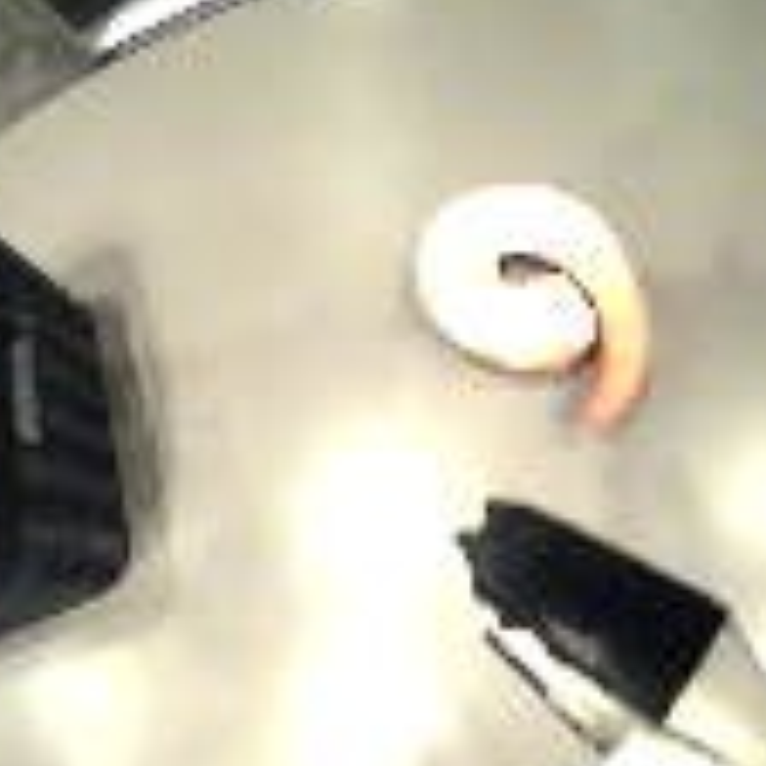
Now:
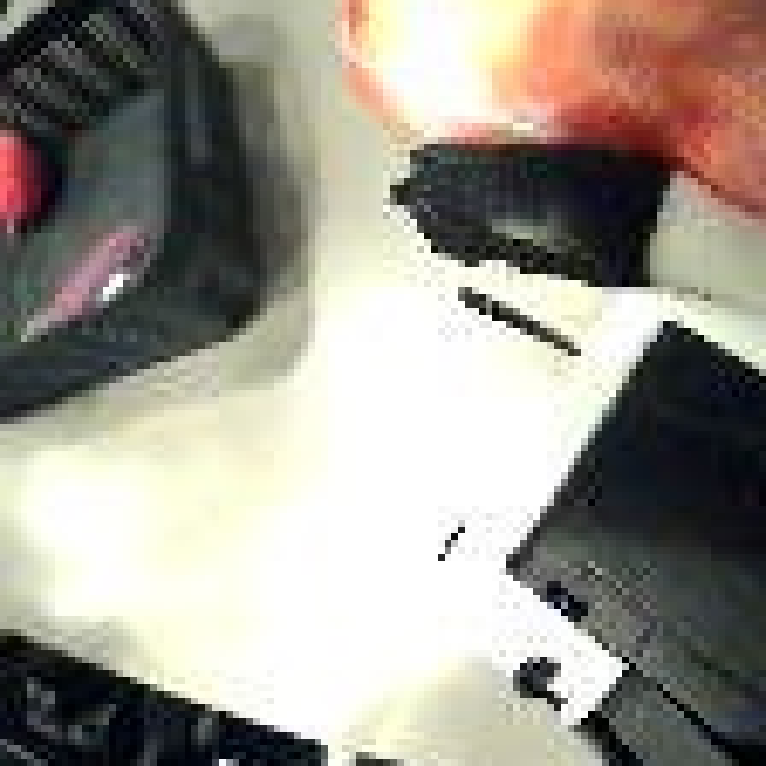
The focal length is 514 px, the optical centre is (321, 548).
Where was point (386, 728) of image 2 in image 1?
out of view
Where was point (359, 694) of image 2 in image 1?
out of view
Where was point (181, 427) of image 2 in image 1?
[75, 679]
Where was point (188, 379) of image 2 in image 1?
[77, 632]
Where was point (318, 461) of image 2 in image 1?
[197, 716]
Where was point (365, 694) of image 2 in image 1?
out of view
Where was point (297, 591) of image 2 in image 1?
out of view
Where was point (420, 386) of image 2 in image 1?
[284, 635]
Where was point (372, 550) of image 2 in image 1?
out of view
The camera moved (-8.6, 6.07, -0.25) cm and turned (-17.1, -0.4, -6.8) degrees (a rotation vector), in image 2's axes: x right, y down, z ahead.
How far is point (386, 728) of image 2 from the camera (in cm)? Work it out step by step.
Match in image 1: out of view, so can't triangulate
Estimated depth ≈ 36.6 cm
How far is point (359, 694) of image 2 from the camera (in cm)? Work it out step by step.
Match in image 1: out of view, so can't triangulate
Estimated depth ≈ 37.0 cm
